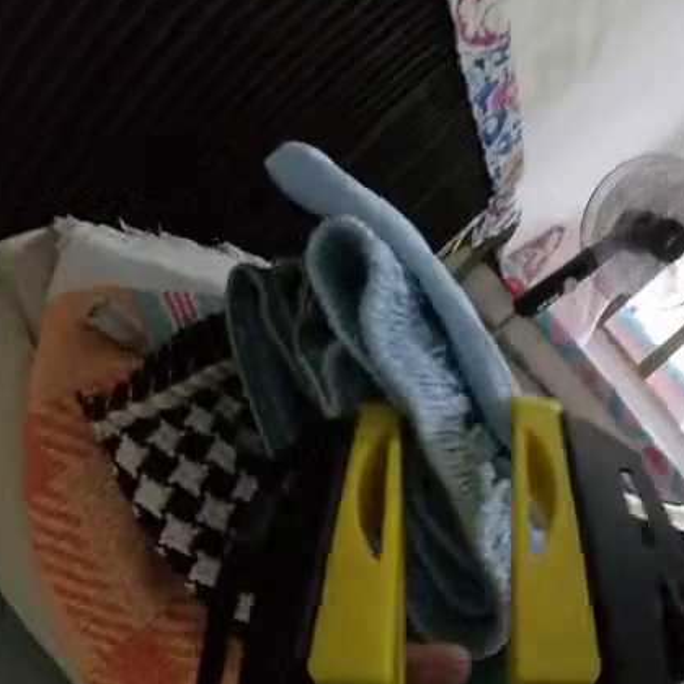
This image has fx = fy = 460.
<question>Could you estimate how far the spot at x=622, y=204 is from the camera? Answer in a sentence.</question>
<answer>In camera coordinates, the spot at x=622, y=204 has a depth of 1.183 m.</answer>
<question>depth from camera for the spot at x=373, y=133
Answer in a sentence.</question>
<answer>From the viewpoint of this photo, the spot at x=373, y=133 is 0.684 m away.</answer>
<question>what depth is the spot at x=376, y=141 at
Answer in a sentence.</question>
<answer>Looking through the camera, the spot at x=376, y=141 is about 0.705 m away.</answer>
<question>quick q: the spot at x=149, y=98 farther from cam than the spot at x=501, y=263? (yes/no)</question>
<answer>No.</answer>
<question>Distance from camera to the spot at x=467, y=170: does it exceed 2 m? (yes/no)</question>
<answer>No.</answer>
